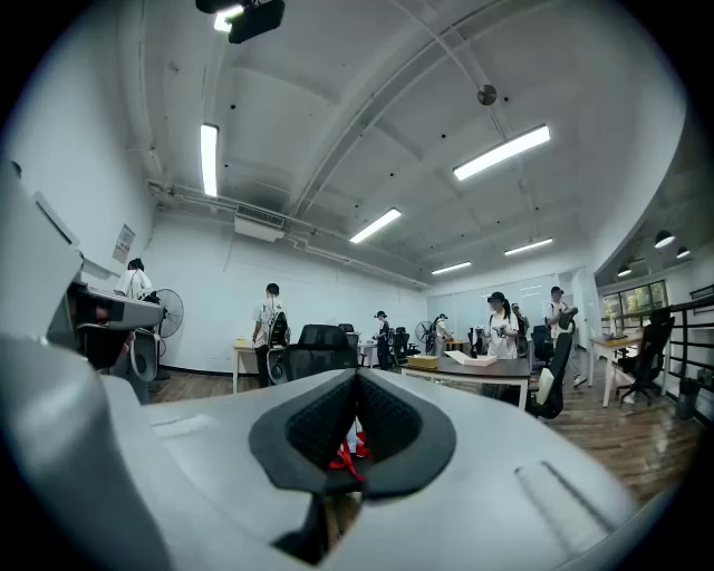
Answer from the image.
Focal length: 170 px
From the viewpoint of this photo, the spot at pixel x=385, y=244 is 512.0 cm away.
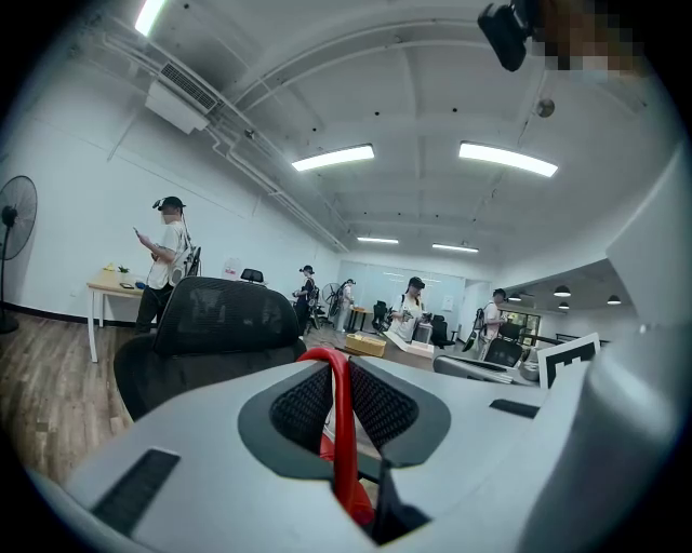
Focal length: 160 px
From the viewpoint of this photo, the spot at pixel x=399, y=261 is 545.2 cm away.
